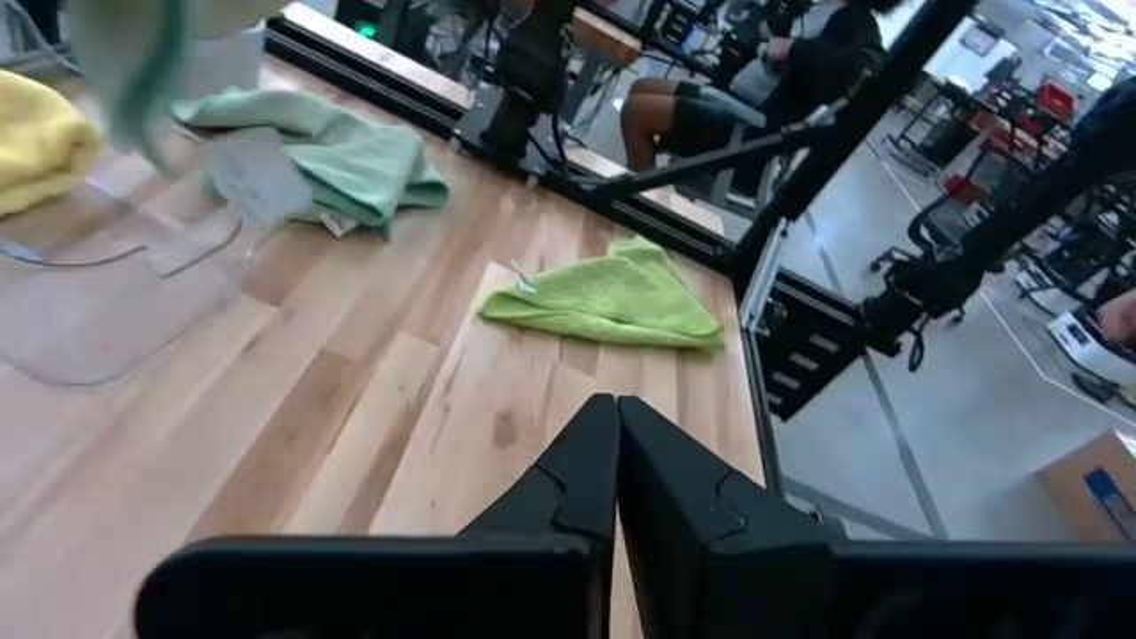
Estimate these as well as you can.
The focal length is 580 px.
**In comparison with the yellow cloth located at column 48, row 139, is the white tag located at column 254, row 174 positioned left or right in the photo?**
right

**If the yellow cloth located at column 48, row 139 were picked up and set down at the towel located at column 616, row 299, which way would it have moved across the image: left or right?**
right

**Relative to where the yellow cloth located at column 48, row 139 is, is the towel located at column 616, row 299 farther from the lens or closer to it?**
farther

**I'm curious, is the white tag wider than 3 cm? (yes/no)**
yes

